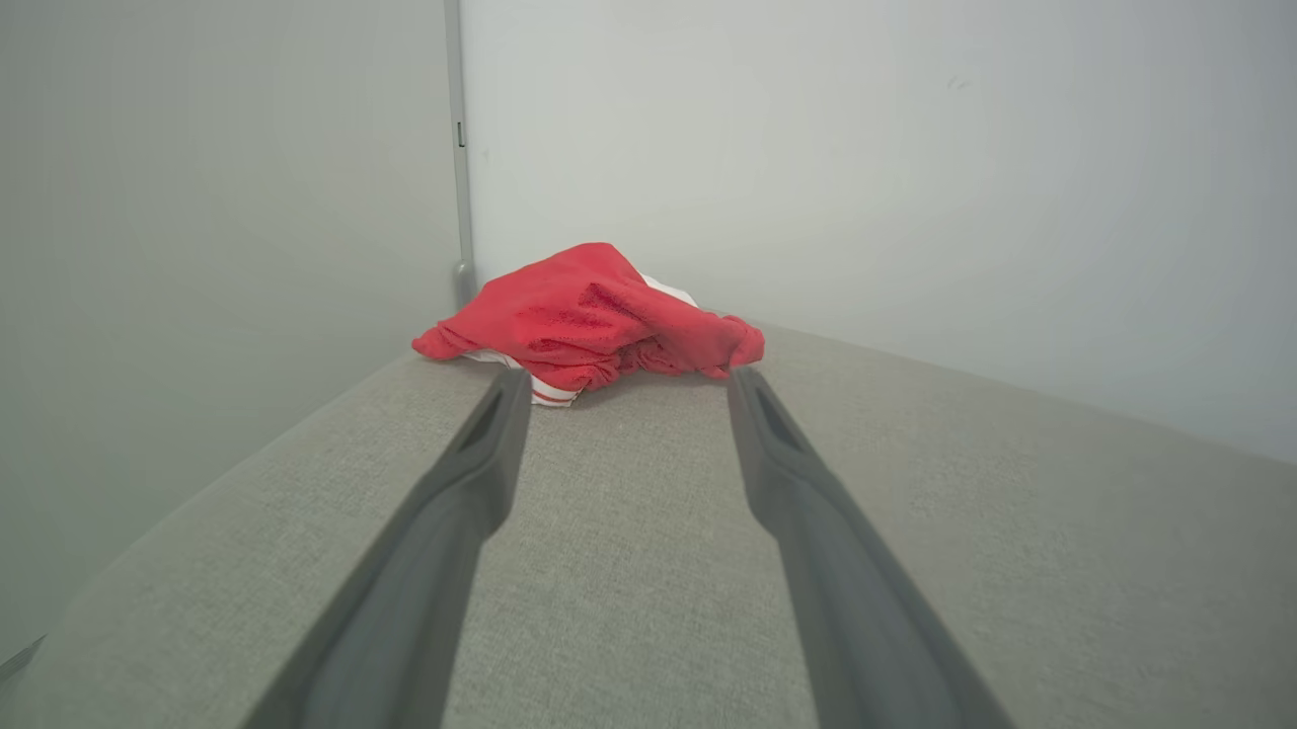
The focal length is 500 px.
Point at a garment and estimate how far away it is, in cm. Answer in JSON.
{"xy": [569, 320], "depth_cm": 31.4}
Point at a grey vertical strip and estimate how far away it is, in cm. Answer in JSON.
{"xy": [466, 271], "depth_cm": 84.3}
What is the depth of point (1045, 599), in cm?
23.3
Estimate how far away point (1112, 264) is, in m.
0.546
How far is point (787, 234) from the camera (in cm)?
65.6
